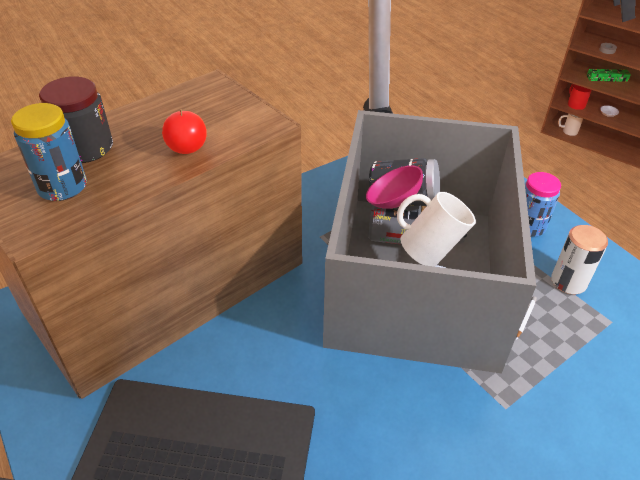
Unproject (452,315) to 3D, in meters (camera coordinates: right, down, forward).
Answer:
(0.202, 0.115, 0.934)

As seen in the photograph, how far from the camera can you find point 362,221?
1.27 metres

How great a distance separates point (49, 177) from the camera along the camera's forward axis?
0.80 m

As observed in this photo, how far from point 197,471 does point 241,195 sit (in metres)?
0.41

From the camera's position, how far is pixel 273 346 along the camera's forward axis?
1.05m

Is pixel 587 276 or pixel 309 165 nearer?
pixel 587 276

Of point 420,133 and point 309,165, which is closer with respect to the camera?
point 420,133

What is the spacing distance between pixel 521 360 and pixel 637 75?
225.2cm

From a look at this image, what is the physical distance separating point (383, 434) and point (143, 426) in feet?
1.19

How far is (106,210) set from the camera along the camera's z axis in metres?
0.82

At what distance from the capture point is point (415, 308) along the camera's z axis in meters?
0.94

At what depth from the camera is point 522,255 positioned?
3.006 feet

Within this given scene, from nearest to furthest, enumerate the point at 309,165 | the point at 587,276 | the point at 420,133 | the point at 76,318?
the point at 76,318 → the point at 587,276 → the point at 420,133 → the point at 309,165

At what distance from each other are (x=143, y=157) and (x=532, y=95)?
277.4cm

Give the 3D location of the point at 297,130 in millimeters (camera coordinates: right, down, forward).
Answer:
(-35, -173, 966)

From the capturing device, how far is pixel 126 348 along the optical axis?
3.201ft

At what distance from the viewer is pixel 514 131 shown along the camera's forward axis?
1130 mm
